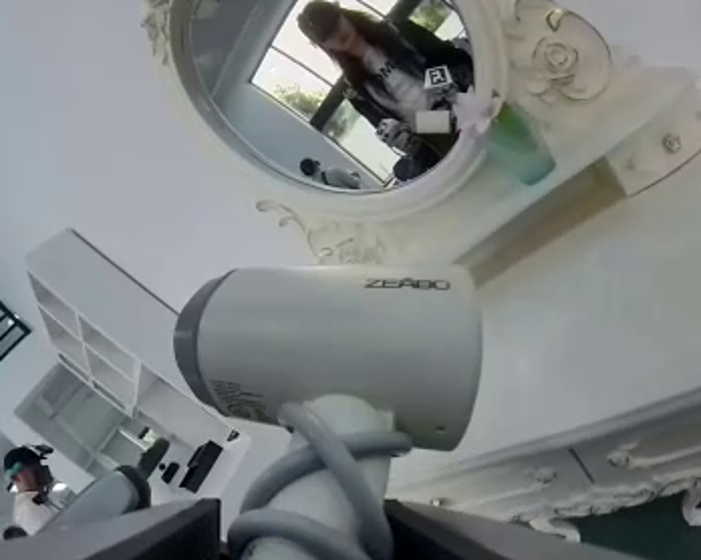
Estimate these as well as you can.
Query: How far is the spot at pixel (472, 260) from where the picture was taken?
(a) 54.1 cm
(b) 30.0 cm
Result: a
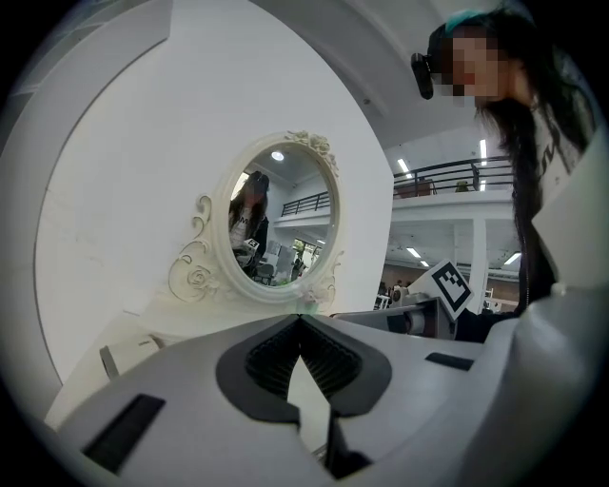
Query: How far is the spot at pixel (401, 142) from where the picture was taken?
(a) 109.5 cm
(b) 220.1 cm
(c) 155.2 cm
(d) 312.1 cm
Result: d
